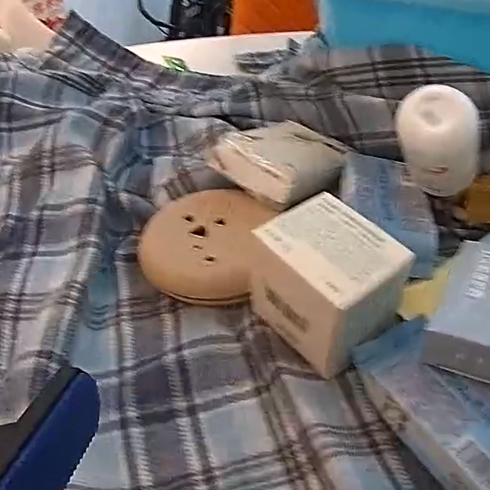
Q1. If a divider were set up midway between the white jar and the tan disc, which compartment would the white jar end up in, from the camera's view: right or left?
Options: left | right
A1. right

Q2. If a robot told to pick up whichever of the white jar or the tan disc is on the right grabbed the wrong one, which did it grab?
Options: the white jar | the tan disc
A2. the tan disc

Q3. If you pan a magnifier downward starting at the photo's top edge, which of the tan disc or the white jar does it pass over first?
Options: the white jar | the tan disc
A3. the white jar

